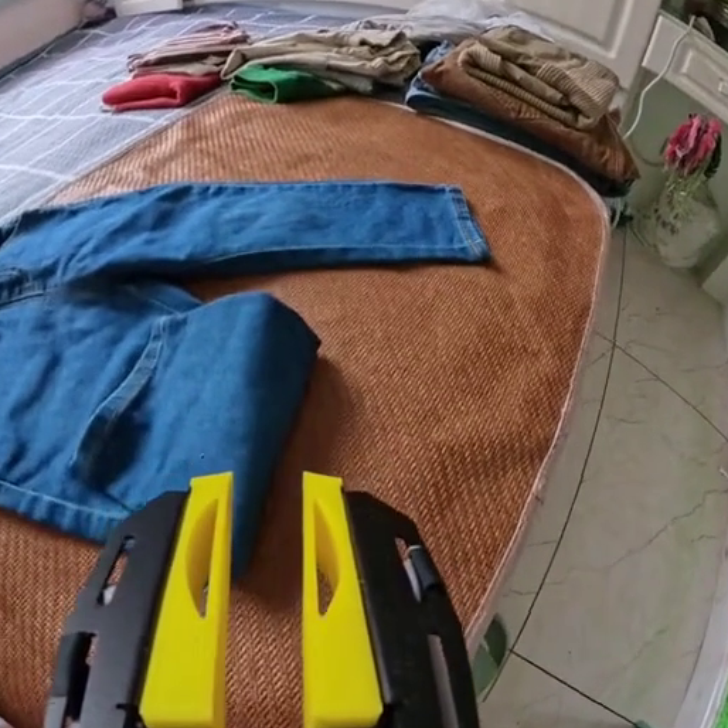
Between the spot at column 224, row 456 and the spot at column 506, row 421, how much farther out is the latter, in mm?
Depth difference is 81 mm.
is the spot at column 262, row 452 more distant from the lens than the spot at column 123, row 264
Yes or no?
no
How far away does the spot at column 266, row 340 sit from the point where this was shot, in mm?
About 260 mm.
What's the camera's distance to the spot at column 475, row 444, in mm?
285 mm from the camera.
